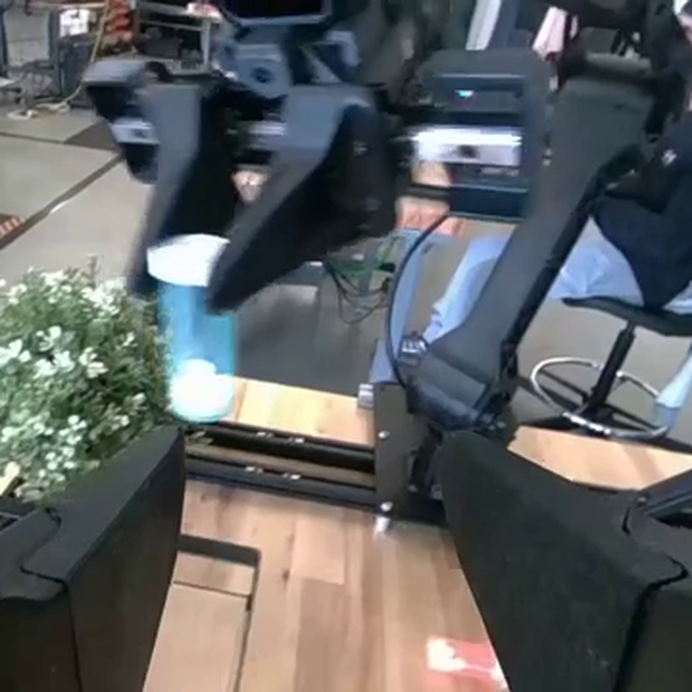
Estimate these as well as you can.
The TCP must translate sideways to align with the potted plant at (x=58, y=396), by 14.9 centimetres to the left.
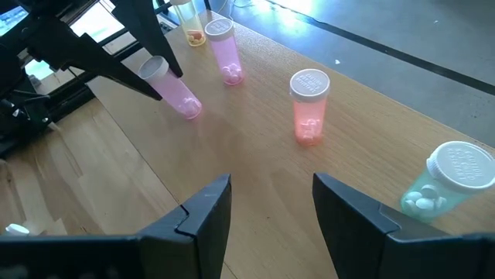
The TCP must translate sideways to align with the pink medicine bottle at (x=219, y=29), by 4.1 centimetres to the left.
